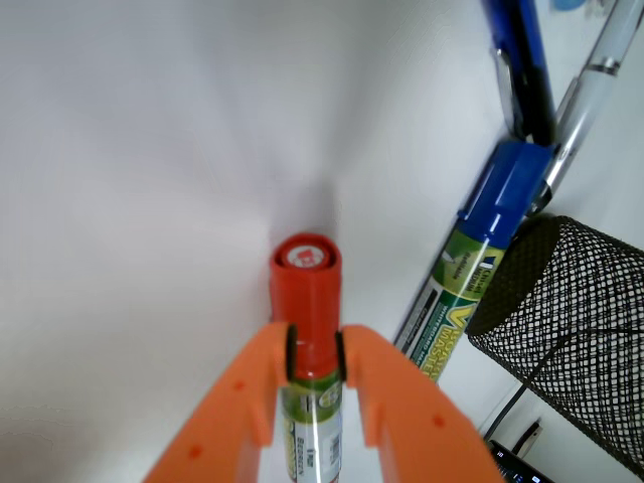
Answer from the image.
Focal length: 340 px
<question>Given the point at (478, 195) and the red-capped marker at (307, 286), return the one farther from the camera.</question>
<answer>The point at (478, 195)</answer>
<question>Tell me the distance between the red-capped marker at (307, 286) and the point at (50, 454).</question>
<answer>Around 7 centimeters</answer>
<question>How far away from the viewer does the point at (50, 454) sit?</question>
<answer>Around 8 centimeters</answer>
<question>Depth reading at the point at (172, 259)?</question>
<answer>Around 7 centimeters</answer>
